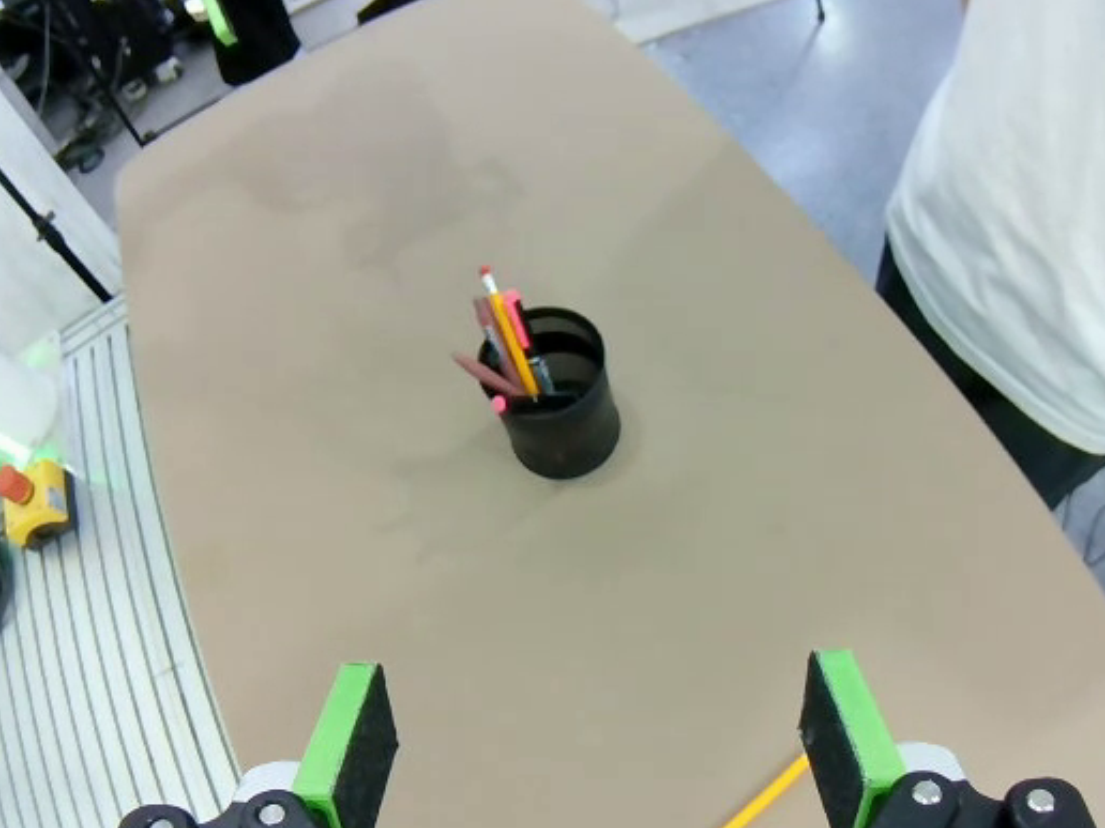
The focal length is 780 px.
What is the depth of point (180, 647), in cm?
68.3
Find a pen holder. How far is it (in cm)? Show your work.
Location: (564, 435)
Edges: (561, 309), (561, 478)
Span in the image = 478 - 309 = 169 px
True span ≈ 11.9 cm
Depth = focal length · true span / span in the image = 780 · 11.9 / 169 = 54.9 cm
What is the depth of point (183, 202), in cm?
76.0
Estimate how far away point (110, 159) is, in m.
2.383
